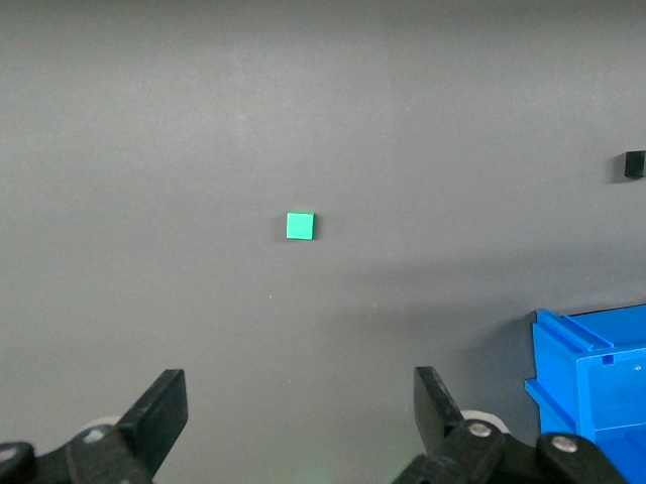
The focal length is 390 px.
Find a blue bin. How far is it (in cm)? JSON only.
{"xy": [583, 377], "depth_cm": 45.8}
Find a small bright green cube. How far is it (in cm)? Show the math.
Pixel: (299, 221)
Opposite edges: (287, 225), (313, 226)
Size in the image = √((313 − 287)² + (226 − 225)²) = 26 px
Actual size ≈ 3.7 cm
Depth = focal length × actual size ÷ size in the image = 390 × 3.7 ÷ 26 = 55.5 cm
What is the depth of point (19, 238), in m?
0.594
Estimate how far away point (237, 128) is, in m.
0.557
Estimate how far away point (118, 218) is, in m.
0.585
